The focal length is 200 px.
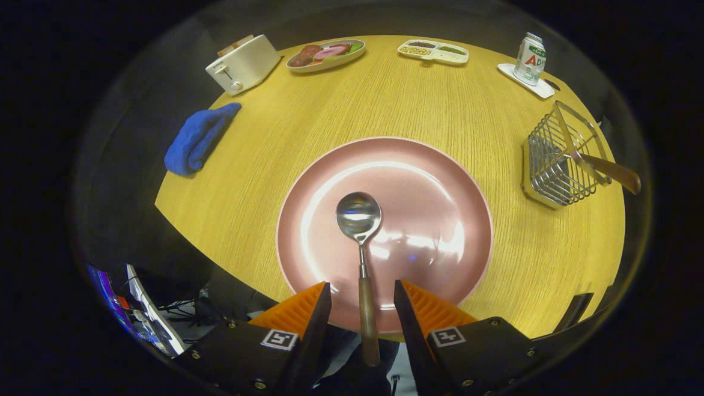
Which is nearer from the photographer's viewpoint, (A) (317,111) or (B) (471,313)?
(B) (471,313)

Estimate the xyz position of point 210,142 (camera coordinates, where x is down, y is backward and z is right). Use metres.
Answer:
(-0.123, -0.286, -0.267)

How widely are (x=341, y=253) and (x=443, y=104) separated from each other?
0.811 ft

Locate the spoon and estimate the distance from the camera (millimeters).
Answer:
(361, 248), 159 millimeters

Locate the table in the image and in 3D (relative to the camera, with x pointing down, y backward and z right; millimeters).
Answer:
(394,104), at (-145, -232, 55)

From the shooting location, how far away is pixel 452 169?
6.09 inches

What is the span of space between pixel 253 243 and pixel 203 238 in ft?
0.363

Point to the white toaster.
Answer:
(244,63)

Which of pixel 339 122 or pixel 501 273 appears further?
pixel 339 122

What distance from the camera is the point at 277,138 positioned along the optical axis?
25.2 cm

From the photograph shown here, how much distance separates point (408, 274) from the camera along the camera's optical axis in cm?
14.5

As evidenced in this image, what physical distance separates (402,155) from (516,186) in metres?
0.130

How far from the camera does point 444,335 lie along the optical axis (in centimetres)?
5.6

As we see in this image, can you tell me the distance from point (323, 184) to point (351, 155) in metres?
0.042

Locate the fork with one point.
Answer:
[611,170]

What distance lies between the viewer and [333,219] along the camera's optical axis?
0.179m

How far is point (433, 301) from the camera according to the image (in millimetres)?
97

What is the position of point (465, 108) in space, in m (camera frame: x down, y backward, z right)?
(-0.144, -0.210, 0.152)

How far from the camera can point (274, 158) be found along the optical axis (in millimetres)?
237

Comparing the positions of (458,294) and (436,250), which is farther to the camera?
(436,250)

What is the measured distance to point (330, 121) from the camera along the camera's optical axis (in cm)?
24.0

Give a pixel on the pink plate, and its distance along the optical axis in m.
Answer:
[430, 182], 0.169 m

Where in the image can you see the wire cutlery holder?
[554,164]
